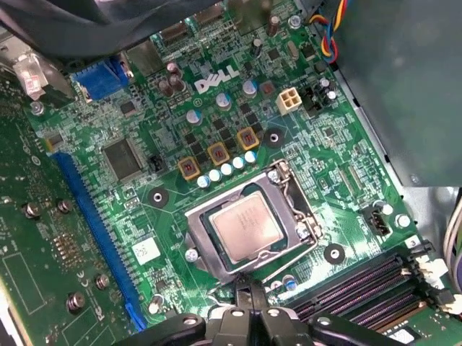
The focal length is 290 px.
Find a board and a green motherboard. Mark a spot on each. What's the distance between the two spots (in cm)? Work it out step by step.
Board: at (330, 155), depth ~ 16.7 cm
Green motherboard: at (141, 158), depth ~ 16.6 cm
Gap across the image ~ 11.1 cm
Depth gap = 16.7 - 16.6 = 0.1 cm
Straight-line distance = sqrt(gap across the image**2 + depth gap**2) = sqrt(11.1**2 + 0.1**2) = 11.1 cm
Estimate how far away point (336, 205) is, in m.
0.166
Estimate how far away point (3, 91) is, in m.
0.139
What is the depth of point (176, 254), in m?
0.164
